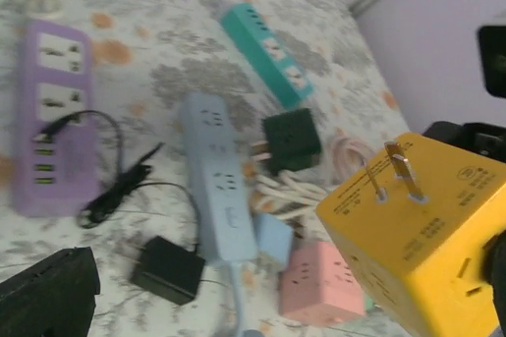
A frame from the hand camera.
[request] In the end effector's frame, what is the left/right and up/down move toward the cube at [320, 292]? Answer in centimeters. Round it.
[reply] right by 3 centimeters, then down by 23 centimeters
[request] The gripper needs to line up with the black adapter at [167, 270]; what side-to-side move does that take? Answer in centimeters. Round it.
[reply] left by 9 centimeters
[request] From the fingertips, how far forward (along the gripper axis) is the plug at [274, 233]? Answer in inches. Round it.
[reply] roughly 10 inches
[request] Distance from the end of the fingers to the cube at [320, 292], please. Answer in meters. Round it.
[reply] roughly 0.31 meters
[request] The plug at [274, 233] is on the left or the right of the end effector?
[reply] left
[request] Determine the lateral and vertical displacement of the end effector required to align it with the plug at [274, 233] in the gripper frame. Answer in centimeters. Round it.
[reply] left by 1 centimeter and down by 21 centimeters
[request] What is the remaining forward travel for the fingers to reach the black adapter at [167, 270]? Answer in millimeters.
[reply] roughly 171 millimeters
